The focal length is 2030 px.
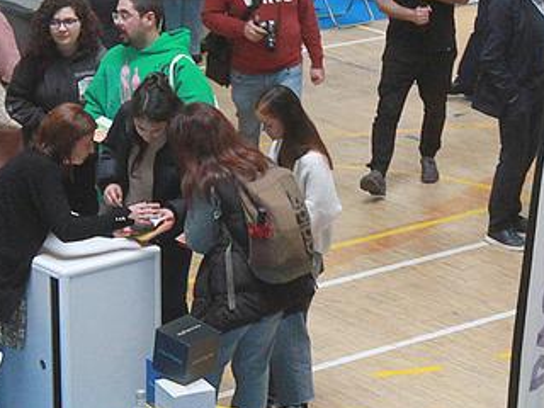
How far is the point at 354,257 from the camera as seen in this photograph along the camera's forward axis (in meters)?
9.53

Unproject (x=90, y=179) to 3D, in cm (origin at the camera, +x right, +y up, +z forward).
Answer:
(-68, 9, 777)

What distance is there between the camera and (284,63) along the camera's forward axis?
9694 millimetres

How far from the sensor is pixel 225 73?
1001 cm

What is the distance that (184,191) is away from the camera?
7044 millimetres

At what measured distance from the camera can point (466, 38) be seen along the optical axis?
1354 centimetres

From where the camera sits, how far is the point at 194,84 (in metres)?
8.23

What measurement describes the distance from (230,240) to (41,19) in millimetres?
1912

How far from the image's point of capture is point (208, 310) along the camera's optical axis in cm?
708

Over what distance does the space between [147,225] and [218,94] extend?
4973mm

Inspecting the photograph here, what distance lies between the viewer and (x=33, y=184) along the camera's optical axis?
276 inches

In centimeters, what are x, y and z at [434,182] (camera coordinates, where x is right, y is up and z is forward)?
(85, 11, 1061)

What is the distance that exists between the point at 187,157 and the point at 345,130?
4.65 metres

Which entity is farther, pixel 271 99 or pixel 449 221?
pixel 449 221

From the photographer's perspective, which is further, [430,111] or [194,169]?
[430,111]

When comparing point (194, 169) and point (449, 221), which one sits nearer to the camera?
point (194, 169)

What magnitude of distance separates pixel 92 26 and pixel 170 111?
1158mm

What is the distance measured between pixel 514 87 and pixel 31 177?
10.2 ft

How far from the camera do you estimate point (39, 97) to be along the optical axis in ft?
27.9

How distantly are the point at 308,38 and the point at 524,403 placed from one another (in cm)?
457

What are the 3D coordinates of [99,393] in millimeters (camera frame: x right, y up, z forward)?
(-608, -672, 7258)
